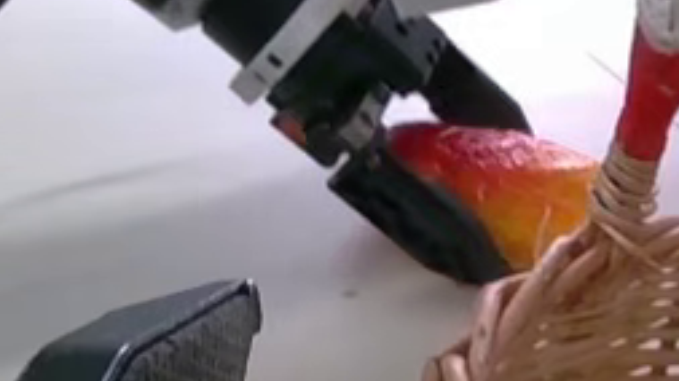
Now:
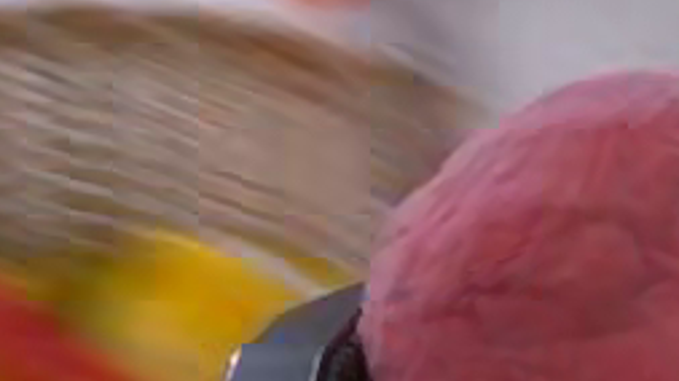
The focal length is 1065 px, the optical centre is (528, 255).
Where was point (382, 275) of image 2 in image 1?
moved
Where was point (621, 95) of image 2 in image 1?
moved
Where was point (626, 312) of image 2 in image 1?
moved
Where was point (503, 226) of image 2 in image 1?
moved
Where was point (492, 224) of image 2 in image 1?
moved
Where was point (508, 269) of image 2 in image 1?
moved
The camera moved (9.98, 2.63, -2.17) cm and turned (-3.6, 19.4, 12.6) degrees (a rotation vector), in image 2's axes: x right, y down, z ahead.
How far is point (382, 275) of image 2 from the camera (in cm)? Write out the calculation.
Match in image 1: it moved, so can't triangulate
Depth by eye ~ 8.3 cm
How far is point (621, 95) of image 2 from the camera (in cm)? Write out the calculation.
Match in image 1: it moved, so can't triangulate
Depth by eye ~ 8.3 cm
